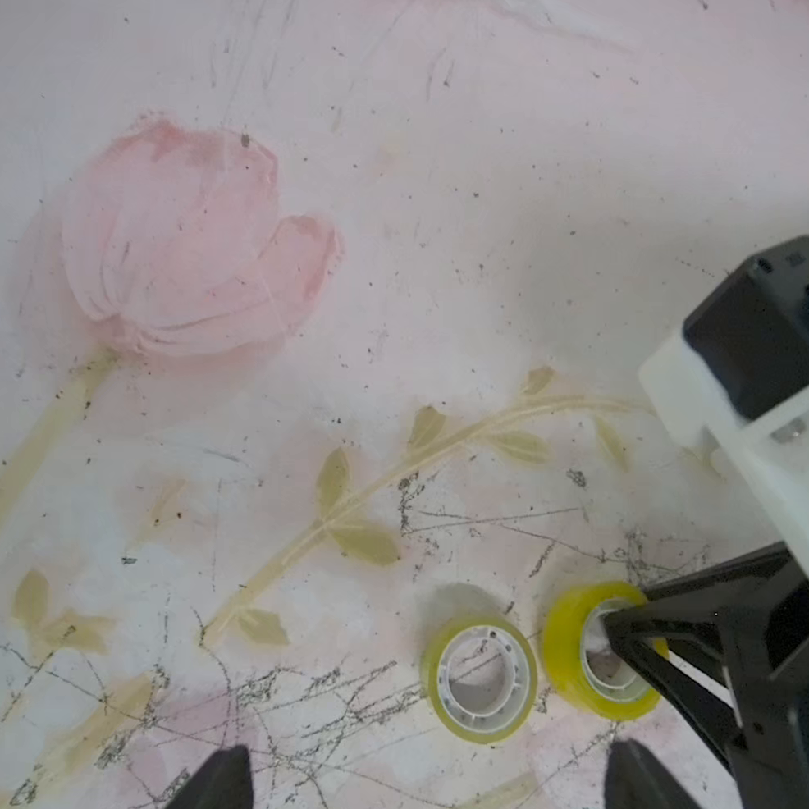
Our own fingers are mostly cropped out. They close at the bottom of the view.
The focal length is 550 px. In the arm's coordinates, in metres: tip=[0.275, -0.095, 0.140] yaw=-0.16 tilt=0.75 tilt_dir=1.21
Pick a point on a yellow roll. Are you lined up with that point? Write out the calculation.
Yellow roll: at (611, 692)
Spot straight below the gripper: (370, 695)
Offset right in the picture: about 0.093 m
Offset up in the picture: about 0.001 m
Picture right, in the arm's axes = (cos(yaw), sin(yaw)) = (cos(-0.16), sin(-0.16)) = (0.987, -0.159)
Picture up, in the arm's axes = (-sin(yaw), cos(yaw)) = (0.159, 0.987)
Move = offset right * picture right + offset up * picture up = 0.093 * (0.987, -0.159) + 0.001 * (0.159, 0.987) = (0.092, -0.014) m
New position = tip + move = (0.275, -0.095) + (0.092, -0.014) = (0.367, -0.109) m
Length of the move = sqrt(0.092^2 + (-0.014)^2) = 0.093 m
Lined up (within 0.02 m)? 0.093 >= 0.02, so no
